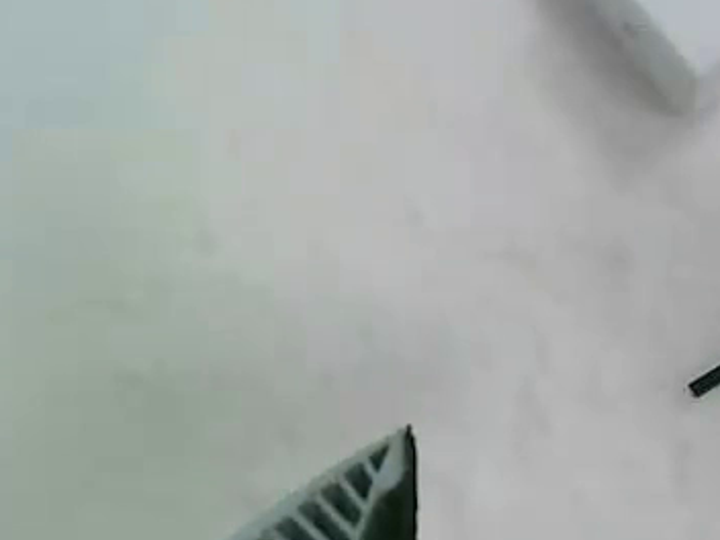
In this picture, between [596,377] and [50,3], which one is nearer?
[596,377]

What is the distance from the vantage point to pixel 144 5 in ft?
0.959

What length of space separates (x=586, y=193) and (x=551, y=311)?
0.032 metres

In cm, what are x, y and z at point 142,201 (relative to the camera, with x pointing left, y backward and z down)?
(6.2, -27.8, -2.0)

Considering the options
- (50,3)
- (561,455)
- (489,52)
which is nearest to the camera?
(561,455)

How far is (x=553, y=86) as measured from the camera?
0.241m

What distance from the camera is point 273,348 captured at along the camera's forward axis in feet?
0.831

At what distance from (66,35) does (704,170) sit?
0.197 meters

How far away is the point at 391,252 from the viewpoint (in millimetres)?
247

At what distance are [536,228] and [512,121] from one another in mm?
30

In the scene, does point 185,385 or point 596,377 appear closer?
point 596,377

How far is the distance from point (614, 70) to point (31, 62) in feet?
0.588

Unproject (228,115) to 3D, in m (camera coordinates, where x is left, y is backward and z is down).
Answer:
(0.037, -0.274, -0.044)

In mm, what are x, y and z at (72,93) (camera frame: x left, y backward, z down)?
(86, -295, -53)

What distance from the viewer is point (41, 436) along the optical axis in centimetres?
27.2

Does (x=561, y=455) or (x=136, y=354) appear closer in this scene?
(x=561, y=455)

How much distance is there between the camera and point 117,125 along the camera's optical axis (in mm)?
286

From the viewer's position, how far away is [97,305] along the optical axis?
276mm

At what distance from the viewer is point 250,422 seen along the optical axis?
0.823 ft

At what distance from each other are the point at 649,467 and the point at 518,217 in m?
0.071

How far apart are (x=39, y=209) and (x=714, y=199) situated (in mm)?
194

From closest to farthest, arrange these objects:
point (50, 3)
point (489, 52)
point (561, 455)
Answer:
point (561, 455)
point (489, 52)
point (50, 3)

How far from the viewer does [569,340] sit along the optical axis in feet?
0.740
